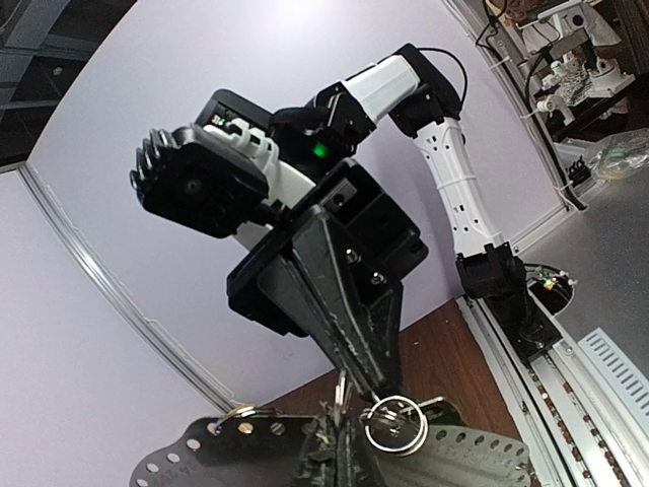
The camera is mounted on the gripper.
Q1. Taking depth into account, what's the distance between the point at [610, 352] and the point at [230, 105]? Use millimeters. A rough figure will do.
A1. Roughly 487 mm

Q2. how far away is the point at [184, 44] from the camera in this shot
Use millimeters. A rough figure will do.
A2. Roughly 552 mm

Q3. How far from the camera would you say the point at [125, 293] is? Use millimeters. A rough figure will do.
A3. Roughly 780 mm

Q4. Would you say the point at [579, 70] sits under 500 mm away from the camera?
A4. Nope

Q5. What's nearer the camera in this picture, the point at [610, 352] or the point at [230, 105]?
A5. The point at [230, 105]

